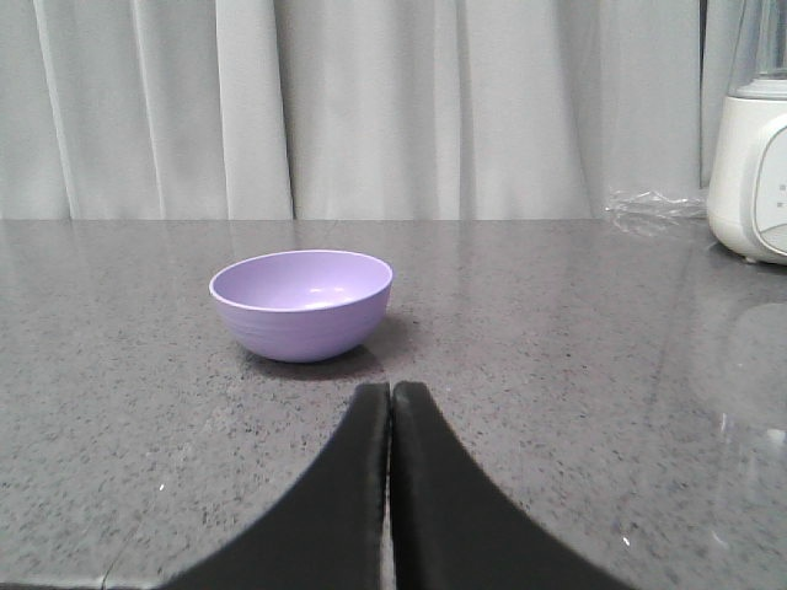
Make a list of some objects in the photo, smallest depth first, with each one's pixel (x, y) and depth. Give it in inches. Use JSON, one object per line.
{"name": "purple bowl", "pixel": [310, 305], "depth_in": 19.4}
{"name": "white blender", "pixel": [747, 202], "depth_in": 23.3}
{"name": "clear plastic bag", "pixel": [647, 213], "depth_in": 32.4}
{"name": "white curtain", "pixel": [110, 108], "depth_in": 33.2}

